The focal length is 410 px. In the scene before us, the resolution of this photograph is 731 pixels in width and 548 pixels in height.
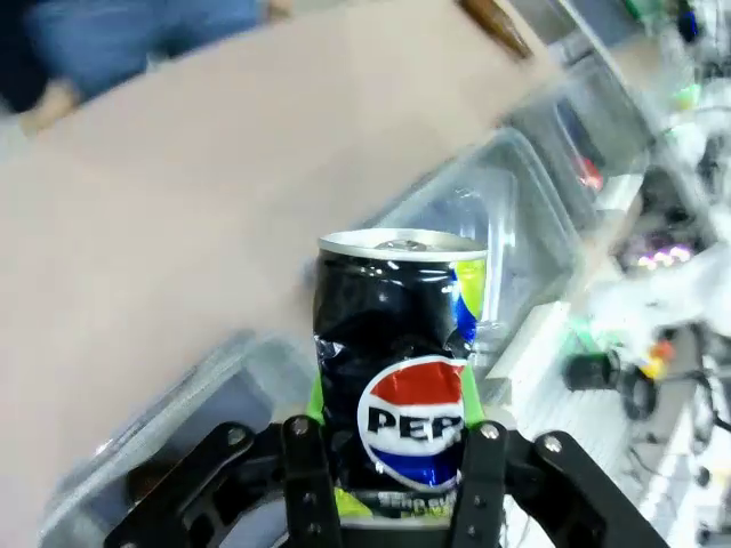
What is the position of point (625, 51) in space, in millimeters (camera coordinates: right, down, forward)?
(1144, -1005, 1370)

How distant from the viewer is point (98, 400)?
0.329 m

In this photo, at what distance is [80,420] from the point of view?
1.037 feet

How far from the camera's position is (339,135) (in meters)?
0.488

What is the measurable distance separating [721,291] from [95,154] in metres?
0.931

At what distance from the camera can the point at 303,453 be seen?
0.330ft

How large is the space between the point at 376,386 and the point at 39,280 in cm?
39.3

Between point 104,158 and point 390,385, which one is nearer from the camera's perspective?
point 390,385

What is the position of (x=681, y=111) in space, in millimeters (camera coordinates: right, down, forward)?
(1472, -787, 1412)

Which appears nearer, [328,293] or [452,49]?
[328,293]

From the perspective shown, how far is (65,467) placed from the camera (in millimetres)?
298

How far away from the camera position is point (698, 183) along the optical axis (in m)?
1.373

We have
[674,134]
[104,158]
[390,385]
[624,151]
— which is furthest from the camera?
[674,134]

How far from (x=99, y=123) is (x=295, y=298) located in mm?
300

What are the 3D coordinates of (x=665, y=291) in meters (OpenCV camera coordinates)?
(0.588, 0.023, 0.664)

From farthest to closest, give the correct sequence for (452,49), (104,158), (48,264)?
(452,49) → (104,158) → (48,264)

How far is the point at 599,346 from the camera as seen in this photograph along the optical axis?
79.1 cm

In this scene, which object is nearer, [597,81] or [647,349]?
[597,81]

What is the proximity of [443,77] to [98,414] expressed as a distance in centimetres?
63.6

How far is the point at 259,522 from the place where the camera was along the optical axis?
0.355 m

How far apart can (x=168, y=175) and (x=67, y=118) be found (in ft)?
0.499

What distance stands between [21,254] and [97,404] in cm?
17.4

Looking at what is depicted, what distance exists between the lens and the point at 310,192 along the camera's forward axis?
45.9cm
